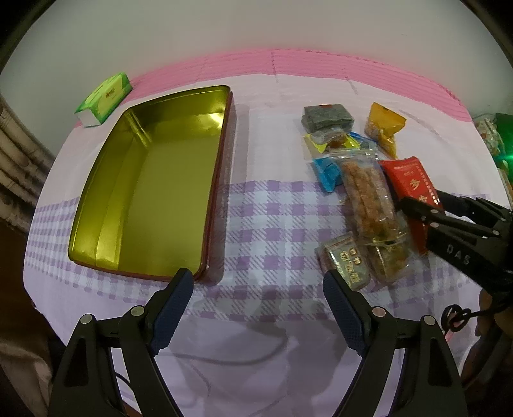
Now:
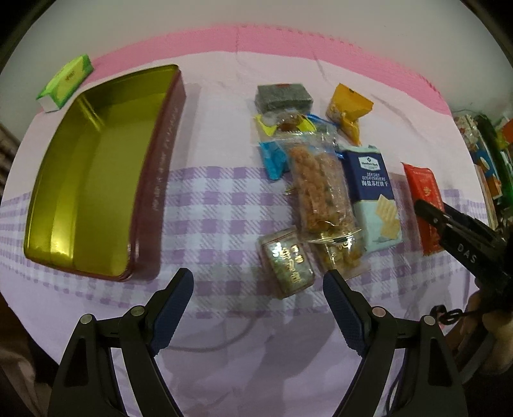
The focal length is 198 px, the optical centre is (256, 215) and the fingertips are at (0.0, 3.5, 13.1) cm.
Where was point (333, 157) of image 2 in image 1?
[379, 170]
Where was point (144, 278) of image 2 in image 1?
[204, 284]
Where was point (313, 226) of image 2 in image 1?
[368, 231]
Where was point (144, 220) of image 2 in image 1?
[214, 227]
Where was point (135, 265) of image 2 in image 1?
[206, 268]
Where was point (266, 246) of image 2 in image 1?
[328, 250]
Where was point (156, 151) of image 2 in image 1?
[222, 164]
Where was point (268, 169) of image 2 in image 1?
[323, 182]
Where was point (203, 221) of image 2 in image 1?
[267, 230]
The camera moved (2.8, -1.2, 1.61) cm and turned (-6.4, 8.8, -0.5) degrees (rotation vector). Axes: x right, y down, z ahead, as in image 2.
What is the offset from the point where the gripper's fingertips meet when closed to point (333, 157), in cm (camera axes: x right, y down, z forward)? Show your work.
Same point in image 1: (379, 170)
Lens distortion: too large to triangulate
Estimated depth ≈ 16.1 cm
Right of the camera ≈ 6.8 cm
Down from the camera ≈ -5.2 cm
From the fingertips = (right, down, depth) - fingertips = (6.8, -5.2, 16.1) - (0.0, 3.5, 13.1) = (6.8, -8.7, 3.0) cm
Would closing now pinch that exact spot? no
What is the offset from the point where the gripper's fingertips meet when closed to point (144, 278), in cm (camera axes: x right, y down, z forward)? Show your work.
Same point in image 1: (204, 284)
Lens distortion: too large to triangulate
Estimated depth ≈ 14.4 cm
Right of the camera ≈ -9.7 cm
Down from the camera ≈ 5.4 cm
From the fingertips = (right, down, depth) - fingertips = (-9.7, 5.4, 14.4) - (0.0, 3.5, 13.1) = (-9.7, 1.9, 1.3) cm
Would closing now pinch that exact spot? no
